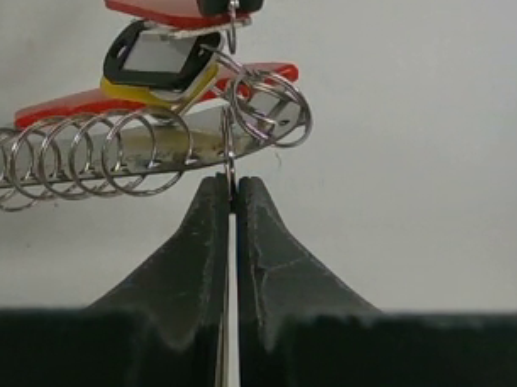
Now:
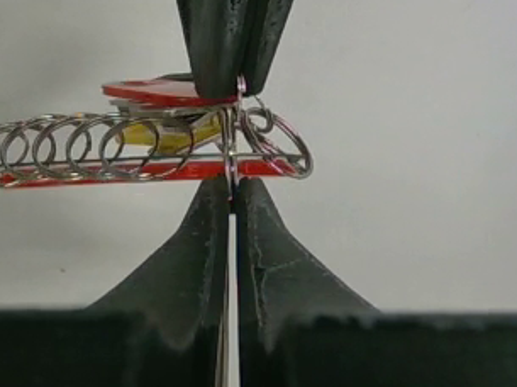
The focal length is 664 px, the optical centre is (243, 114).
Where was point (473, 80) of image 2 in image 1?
[492, 32]
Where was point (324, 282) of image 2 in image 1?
on the gripper
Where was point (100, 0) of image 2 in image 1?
out of view
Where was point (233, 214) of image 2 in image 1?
on the gripper
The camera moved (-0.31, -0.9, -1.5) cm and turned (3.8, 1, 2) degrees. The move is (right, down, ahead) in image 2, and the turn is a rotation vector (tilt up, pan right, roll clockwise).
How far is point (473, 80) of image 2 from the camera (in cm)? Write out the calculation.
Same point in image 1: (492, 32)
Lens distortion: small
Without the rotation = (492, 32) rotated by (-3.8, -1, -2) degrees = (475, 68)
Parallax in y = 68 - 80 = -12 px
Pixels from centre = 68 - 114 = -46 px
Depth = (focal length * move down - pixels from centre * move ahead) / parallax = (664 * (-0.9) - (-46) * (-1.5)) / (-12) = (-597.6 - 69) / (-12) = -666.6 / (-12) = 55.6 cm
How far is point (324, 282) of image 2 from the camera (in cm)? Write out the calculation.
Same point in image 1: it moves with the camera, so can't triangulate
Depth by eye: about 8.9 cm
